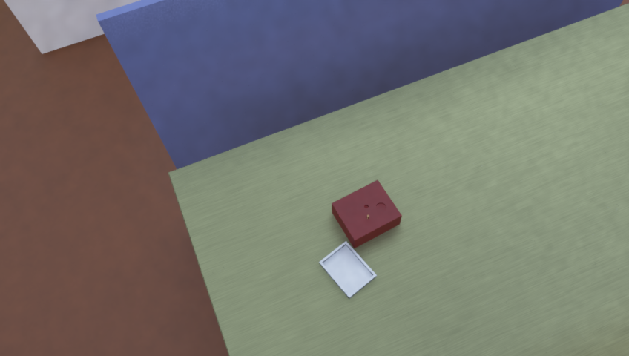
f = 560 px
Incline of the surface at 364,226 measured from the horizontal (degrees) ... 0
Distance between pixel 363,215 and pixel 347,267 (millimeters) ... 111
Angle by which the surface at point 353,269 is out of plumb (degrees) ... 90
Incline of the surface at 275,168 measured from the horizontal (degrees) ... 0
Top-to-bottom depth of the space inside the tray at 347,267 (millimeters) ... 8
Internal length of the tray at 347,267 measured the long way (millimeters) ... 87
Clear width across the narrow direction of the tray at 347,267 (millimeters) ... 64
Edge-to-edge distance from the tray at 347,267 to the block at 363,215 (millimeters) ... 5
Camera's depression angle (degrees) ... 62
